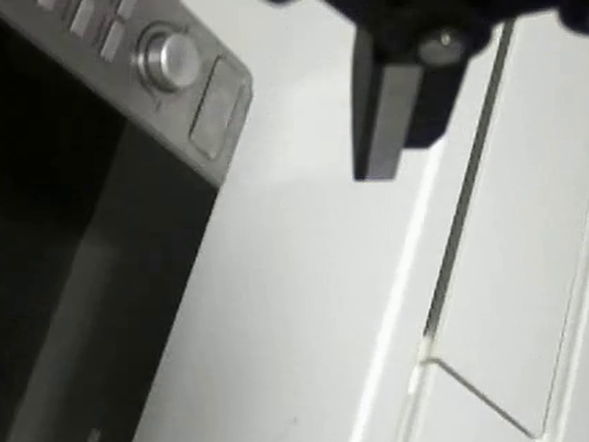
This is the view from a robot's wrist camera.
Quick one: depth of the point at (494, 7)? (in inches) approx. 4.5 inches
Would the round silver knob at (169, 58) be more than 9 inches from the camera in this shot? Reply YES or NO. YES
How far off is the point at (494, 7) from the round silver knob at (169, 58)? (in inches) approx. 17.4 inches
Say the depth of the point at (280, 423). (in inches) approx. 19.5 inches
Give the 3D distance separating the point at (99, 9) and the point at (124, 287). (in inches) approx. 5.6 inches
